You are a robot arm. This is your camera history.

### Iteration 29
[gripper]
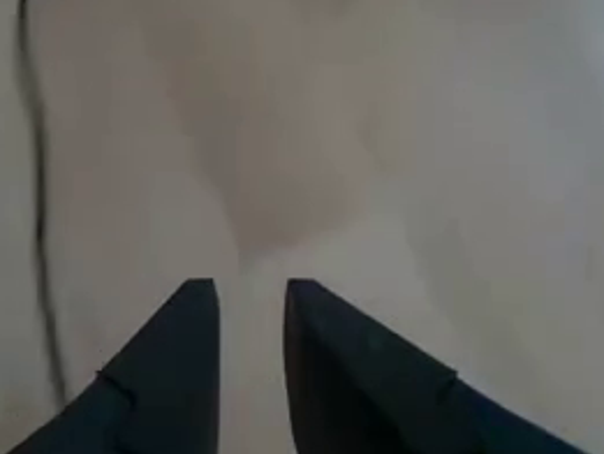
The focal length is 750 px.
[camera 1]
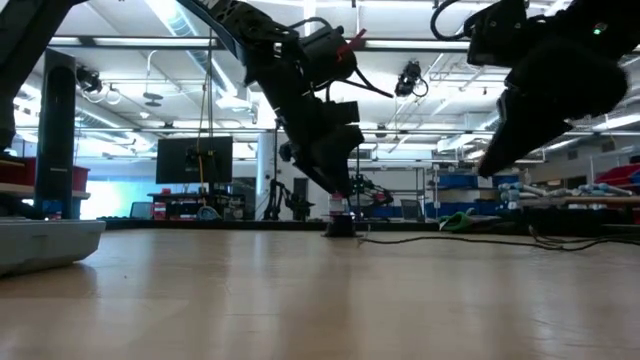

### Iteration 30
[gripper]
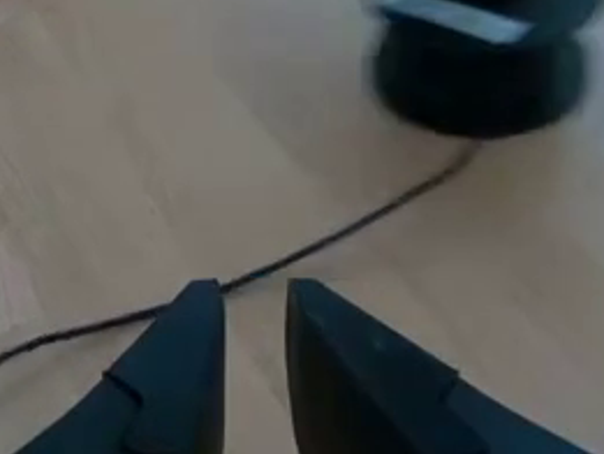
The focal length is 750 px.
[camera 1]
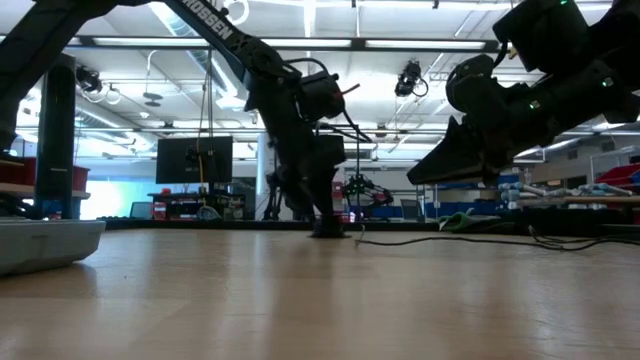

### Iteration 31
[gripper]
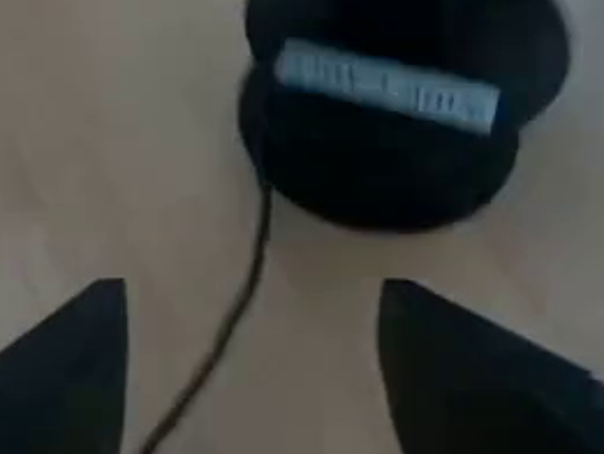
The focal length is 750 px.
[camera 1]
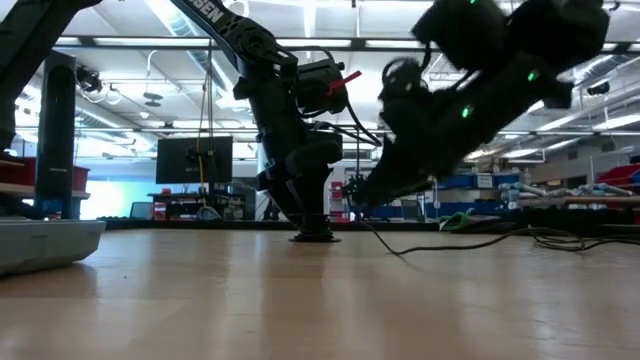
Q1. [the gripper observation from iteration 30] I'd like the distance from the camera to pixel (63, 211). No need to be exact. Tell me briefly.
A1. Estimated at 23cm.

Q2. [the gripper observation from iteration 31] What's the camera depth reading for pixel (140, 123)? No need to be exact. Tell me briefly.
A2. I'd estimate 19cm.

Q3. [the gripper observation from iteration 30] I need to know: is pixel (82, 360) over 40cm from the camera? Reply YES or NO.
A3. NO

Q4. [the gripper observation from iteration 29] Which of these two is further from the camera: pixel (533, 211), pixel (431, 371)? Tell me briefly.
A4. Pixel (533, 211) is more distant.

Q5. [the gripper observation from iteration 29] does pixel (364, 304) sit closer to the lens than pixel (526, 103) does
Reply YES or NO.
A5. YES

